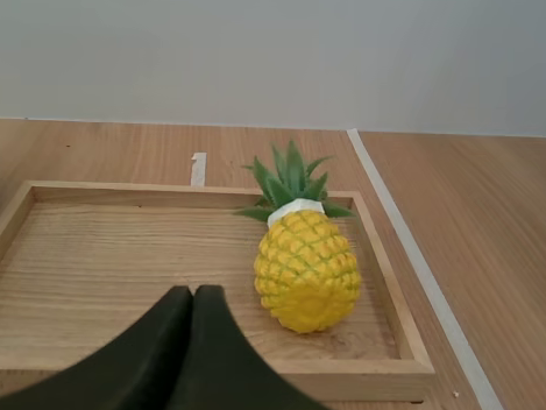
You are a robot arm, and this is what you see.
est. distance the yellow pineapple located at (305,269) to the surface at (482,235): 202 mm
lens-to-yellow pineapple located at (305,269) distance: 239 mm
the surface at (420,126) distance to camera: 513 mm
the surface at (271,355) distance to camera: 253 mm
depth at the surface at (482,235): 372 mm
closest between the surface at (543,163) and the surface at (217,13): The surface at (217,13)
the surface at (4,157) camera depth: 398 mm
